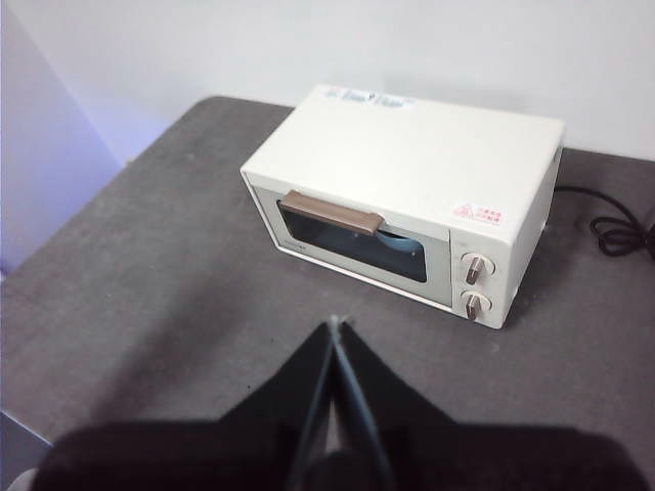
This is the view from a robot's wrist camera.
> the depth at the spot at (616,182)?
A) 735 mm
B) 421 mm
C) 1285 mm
A
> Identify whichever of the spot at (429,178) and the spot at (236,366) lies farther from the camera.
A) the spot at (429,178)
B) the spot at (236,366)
B
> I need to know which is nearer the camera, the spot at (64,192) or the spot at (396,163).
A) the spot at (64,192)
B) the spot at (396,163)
B
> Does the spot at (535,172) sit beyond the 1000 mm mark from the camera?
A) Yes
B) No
B
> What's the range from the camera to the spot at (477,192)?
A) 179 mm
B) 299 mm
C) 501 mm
C
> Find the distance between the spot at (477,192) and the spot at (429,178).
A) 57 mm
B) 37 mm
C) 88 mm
A
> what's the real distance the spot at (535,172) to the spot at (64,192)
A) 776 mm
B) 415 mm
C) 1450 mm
C
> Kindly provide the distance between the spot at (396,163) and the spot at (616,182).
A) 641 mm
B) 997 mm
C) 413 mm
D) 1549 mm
C
